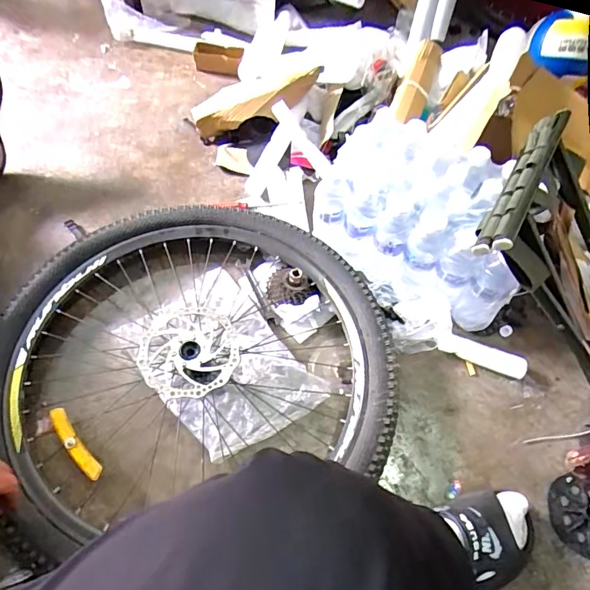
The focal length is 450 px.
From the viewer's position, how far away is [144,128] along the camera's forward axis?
1.069 meters

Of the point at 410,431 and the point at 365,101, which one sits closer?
the point at 410,431

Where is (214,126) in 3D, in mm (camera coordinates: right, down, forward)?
(-184, -385, 1029)

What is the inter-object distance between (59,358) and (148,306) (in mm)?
173

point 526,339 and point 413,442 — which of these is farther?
point 526,339

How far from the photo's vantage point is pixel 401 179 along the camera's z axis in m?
0.845

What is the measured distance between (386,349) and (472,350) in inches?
7.42

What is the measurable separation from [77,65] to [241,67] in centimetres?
44.5

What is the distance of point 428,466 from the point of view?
0.725m

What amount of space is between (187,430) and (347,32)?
1.044 meters

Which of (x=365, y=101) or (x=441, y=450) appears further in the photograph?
(x=365, y=101)

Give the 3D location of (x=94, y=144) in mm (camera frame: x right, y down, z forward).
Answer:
(-474, -356, 1068)

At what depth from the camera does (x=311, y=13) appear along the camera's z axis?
137.3cm

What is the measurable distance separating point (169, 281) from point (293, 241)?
25.1 cm

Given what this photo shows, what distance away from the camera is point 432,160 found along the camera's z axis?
2.657ft

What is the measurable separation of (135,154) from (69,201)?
7.28 inches

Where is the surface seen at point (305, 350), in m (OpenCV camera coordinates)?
(0.019, 0.098, 0.801)

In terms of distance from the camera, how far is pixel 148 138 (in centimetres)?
108.8

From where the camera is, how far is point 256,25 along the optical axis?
51.14 inches

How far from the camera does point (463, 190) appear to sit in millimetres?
752

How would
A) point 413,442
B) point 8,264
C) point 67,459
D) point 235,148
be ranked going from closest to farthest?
point 67,459 < point 413,442 < point 8,264 < point 235,148

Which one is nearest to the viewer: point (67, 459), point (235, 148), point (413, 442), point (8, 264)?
point (67, 459)

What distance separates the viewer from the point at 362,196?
80.9 centimetres
